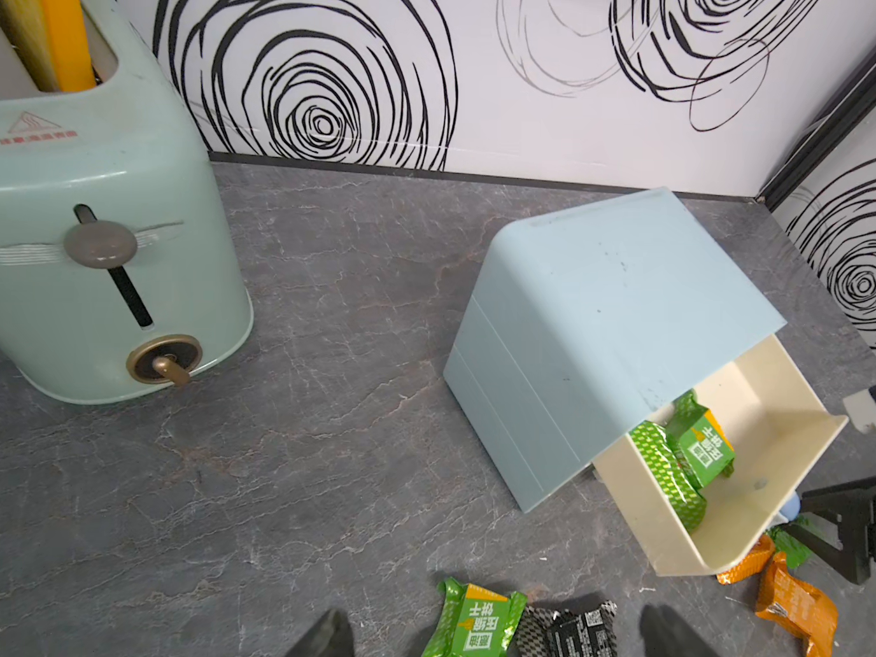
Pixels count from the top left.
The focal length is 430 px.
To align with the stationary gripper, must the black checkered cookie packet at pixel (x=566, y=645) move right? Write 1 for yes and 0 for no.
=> 0
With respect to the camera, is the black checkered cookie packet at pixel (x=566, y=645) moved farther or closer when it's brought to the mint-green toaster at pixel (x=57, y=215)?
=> closer
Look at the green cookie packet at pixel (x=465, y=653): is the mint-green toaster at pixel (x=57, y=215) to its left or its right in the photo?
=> left
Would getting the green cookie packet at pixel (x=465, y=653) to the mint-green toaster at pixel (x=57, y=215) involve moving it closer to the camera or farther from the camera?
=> closer
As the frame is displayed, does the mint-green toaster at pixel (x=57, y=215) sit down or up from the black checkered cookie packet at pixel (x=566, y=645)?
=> up
